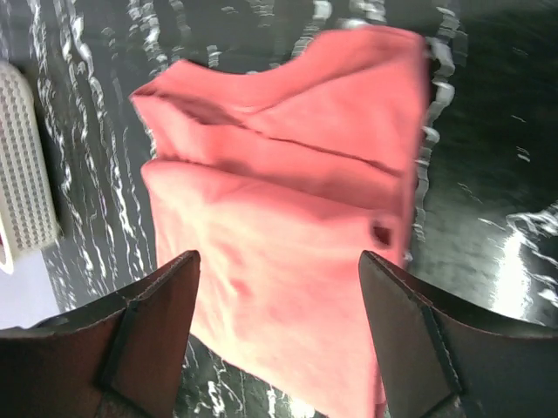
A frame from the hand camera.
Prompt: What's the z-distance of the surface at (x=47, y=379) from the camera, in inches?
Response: 2.2 inches or so.

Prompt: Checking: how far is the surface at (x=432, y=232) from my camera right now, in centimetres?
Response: The surface at (x=432, y=232) sits about 20.3 centimetres away.

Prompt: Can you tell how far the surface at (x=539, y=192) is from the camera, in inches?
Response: 6.5 inches.

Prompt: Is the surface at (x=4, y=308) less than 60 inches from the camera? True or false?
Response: true

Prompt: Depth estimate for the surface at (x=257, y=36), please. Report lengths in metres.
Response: About 0.239 metres from the camera.

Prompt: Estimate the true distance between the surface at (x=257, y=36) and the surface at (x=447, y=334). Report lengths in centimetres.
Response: approx 23.2 centimetres

